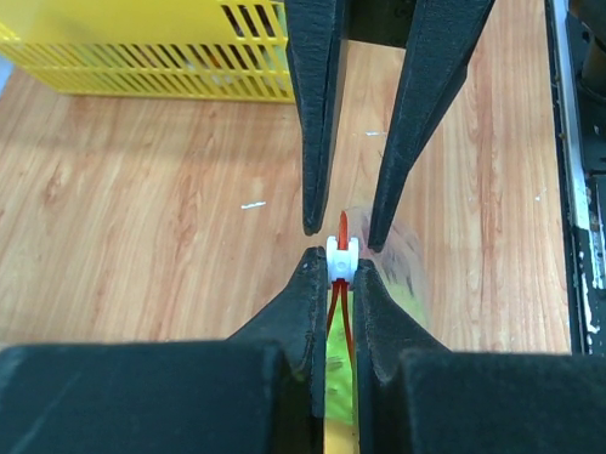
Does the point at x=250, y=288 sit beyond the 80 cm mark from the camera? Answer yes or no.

no

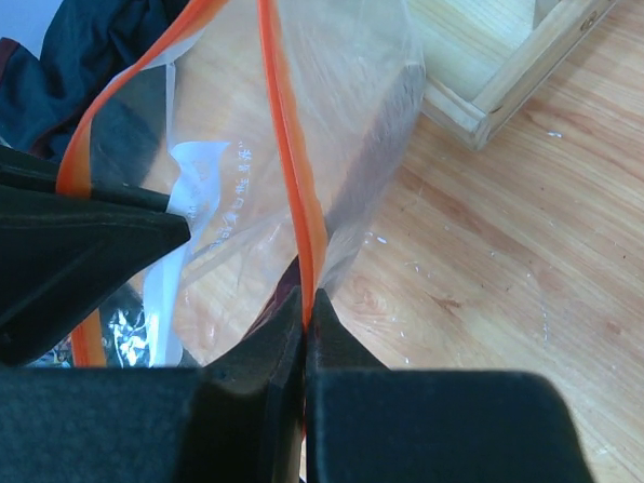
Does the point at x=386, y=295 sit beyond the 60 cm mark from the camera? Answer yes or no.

no

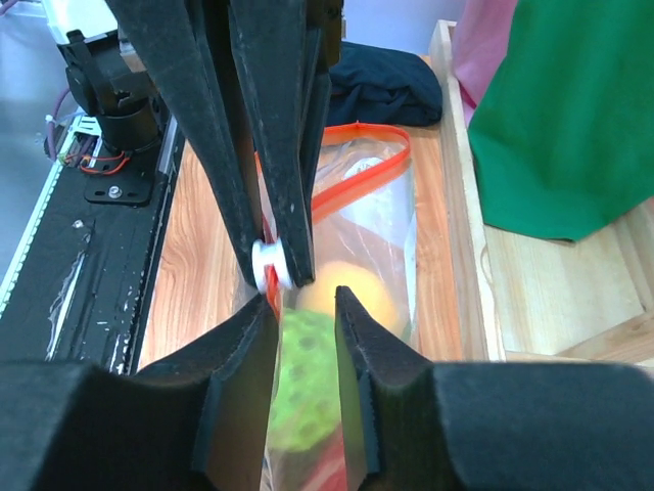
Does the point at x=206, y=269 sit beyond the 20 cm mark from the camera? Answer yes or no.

yes

